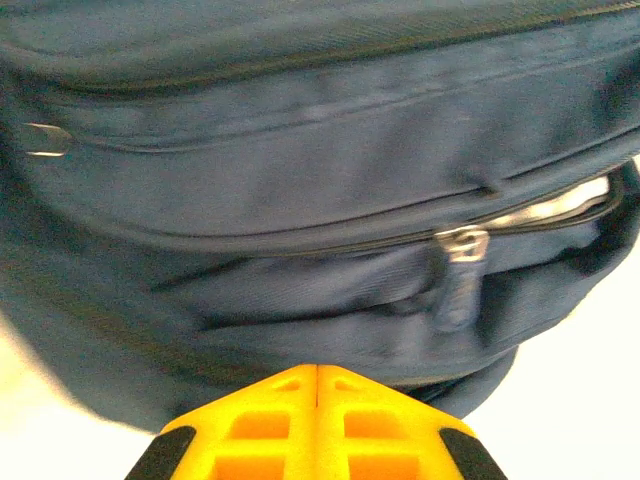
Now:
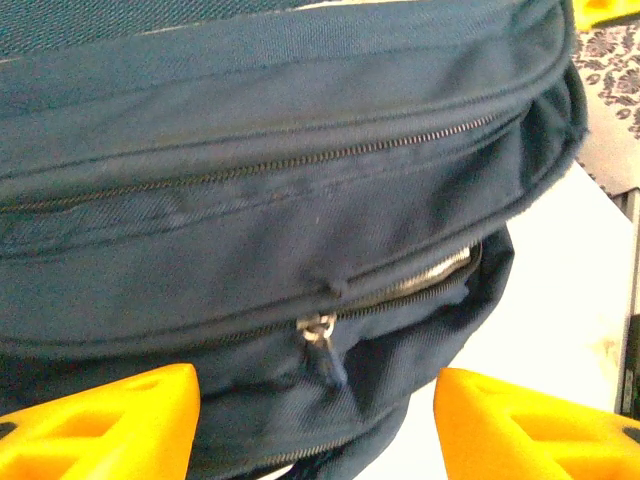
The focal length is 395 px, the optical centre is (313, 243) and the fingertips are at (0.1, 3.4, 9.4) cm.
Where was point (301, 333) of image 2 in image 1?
[436, 247]
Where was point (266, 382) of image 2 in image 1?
[386, 305]
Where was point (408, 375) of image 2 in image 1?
[531, 316]
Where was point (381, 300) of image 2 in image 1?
[518, 225]
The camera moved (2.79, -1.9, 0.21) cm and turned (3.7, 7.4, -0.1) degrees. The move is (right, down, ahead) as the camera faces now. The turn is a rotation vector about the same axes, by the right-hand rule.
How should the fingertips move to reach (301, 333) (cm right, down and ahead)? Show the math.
In image 1: (436, 247)
Lens distortion: small
Corrected for the turn = (436, 247) rotated by (-3.7, -7.4, 0.1) degrees = (382, 272)
Shift in x = 382 - 301 = 81 px
Pixels from centre = 382 - 313 = 69 px
Depth = (focal length * move right - pixels from centre * move ahead) / shift = (395 * 2.79 - 69 * 0.21) / 81 = (1102.05 - 14.49) / 81 = 1087.56 / 81 = 13.4 cm
Right of the camera = (x - centre x) * depth / focal length = (301 - 313) * 13.4 / 395 = -0.4 cm
Down from the camera = (y - centre y) * depth / focal length = (333 - 243) * 13.4 / 395 = 3.1 cm
Offset = (right, down, depth) - fingertips = (-0.4, 3.1, 13.4) - (0.1, 3.4, 9.4) = (-0.5, -0.3, 4.0) cm
Between the fingers? no
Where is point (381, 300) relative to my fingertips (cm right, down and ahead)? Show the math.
In image 1: (518, 225)
Lens distortion: small
Corrected for the turn = (518, 225) rotated by (-3.7, -7.4, 0.1) degrees = (457, 251)
Shift in x = 457 - 381 = 76 px
Pixels from centre = 457 - 313 = 144 px
Depth = (focal length * move right - pixels from centre * move ahead) / shift = (395 * 2.79 - 144 * 0.21) / 76 = (1102.05 - 30.24) / 76 = 1071.81 / 76 = 14.1 cm
Right of the camera = (x - centre x) * depth / focal length = (381 - 313) * 14.1 / 395 = 2.4 cm
Down from the camera = (y - centre y) * depth / focal length = (300 - 243) * 14.1 / 395 = 2.0 cm
Offset = (right, down, depth) - fingertips = (2.4, 2.0, 14.1) - (0.1, 3.4, 9.4) = (2.3, -1.4, 4.7) cm
Between the fingers? no
